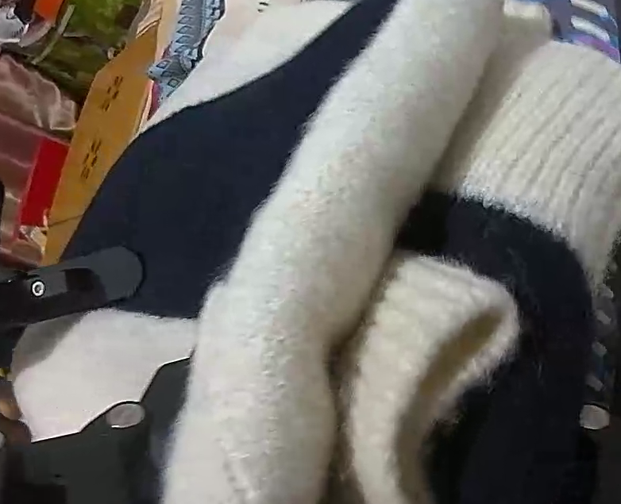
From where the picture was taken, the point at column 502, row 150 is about 3.4 in away.
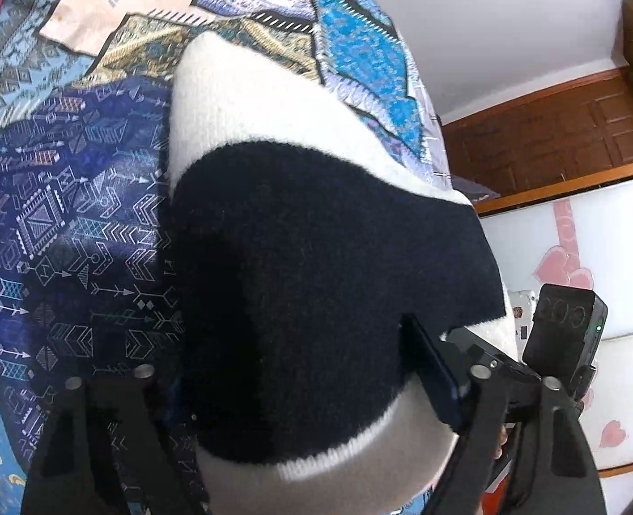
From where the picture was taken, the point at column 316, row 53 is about 9.8 in away.
